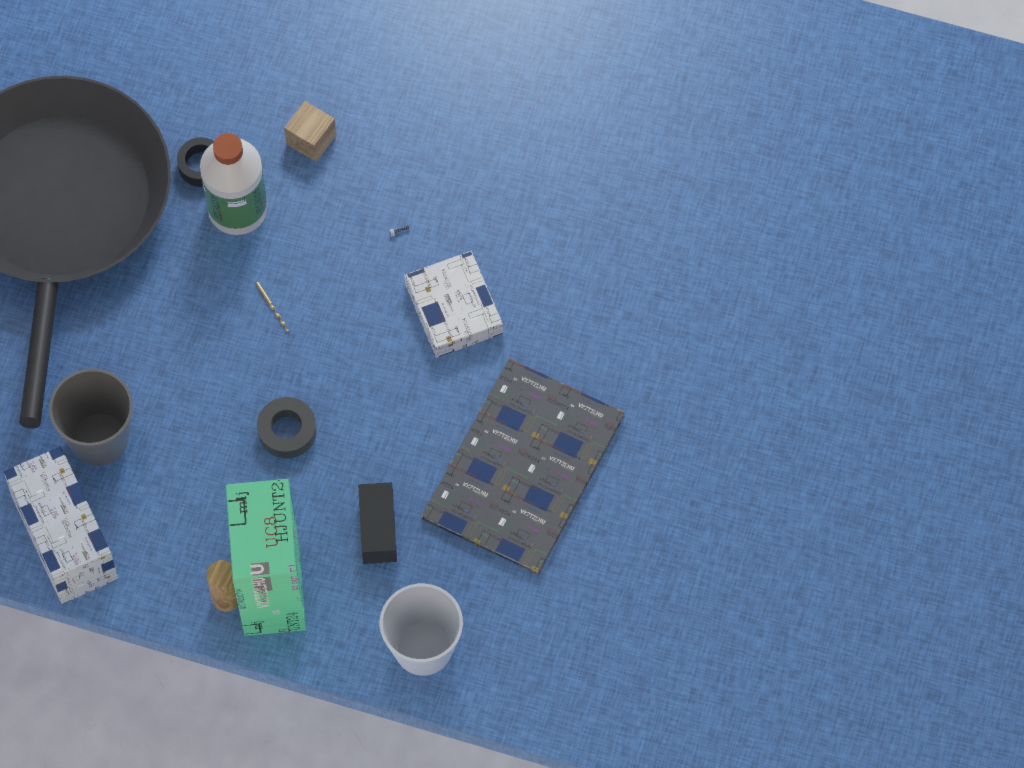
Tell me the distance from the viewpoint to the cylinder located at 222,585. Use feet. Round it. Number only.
13
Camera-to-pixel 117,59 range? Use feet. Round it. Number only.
14
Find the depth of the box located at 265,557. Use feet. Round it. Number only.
13
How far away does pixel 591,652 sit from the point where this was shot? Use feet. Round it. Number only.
13
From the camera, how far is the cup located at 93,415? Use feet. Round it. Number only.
14
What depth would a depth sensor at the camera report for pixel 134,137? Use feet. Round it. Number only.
14
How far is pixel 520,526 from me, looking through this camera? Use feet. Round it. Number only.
13
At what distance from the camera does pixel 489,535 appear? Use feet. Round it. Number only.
13
